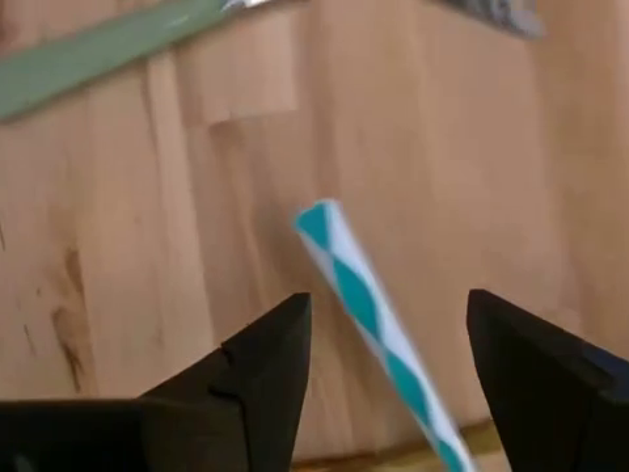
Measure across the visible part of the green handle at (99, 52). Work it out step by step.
Actual size ≈ 1.9 cm
Edges: (90, 26), (107, 74)
Size in pixels = √((107 - 90)² + (74 - 26)²) = 51 px
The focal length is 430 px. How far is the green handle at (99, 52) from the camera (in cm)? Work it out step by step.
Distance from the camera = focal length × actual size / size in pixels = 430 × 1.9 / 51 = 16.0 cm
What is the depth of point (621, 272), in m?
0.157
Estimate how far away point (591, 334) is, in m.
0.156
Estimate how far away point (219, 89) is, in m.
0.155
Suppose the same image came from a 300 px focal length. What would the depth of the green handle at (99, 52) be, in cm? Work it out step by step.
Distance from the camera = focal length × actual size / size in pixels = 300 × 1.9 / 51 = 11.2 cm
